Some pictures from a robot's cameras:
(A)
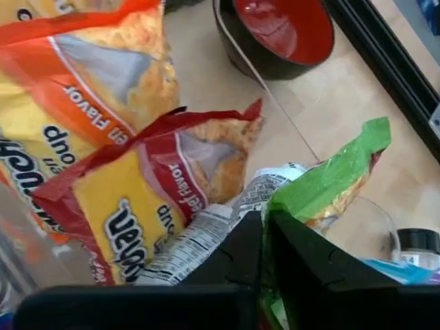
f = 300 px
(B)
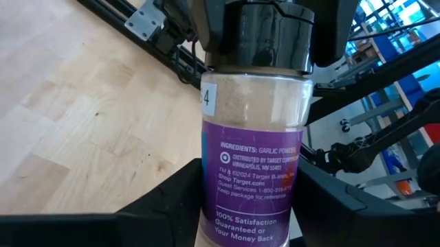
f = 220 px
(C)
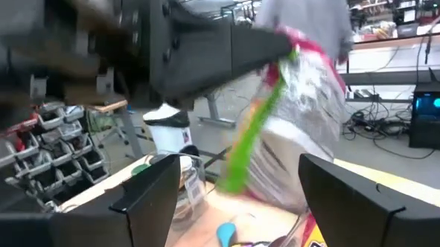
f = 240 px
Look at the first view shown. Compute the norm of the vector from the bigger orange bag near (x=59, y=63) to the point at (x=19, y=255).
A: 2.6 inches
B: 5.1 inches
B
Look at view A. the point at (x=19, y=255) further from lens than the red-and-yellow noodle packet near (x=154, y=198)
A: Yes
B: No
A
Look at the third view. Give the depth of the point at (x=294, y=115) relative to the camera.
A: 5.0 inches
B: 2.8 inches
A
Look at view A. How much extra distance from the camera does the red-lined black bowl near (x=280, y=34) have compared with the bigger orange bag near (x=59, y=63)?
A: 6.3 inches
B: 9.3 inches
A
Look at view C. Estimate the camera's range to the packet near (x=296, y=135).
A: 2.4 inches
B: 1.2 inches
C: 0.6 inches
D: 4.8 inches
D
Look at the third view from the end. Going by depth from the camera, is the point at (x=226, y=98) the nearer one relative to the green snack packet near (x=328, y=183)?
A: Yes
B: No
B
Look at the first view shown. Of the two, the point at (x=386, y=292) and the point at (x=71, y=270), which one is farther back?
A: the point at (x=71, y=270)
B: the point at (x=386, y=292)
A
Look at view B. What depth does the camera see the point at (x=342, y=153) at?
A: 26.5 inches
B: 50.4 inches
A
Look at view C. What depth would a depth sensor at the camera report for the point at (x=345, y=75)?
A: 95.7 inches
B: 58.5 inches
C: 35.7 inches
A
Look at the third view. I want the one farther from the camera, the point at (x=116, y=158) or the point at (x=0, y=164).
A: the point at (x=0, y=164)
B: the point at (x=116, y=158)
B
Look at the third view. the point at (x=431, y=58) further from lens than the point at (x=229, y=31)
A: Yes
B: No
A
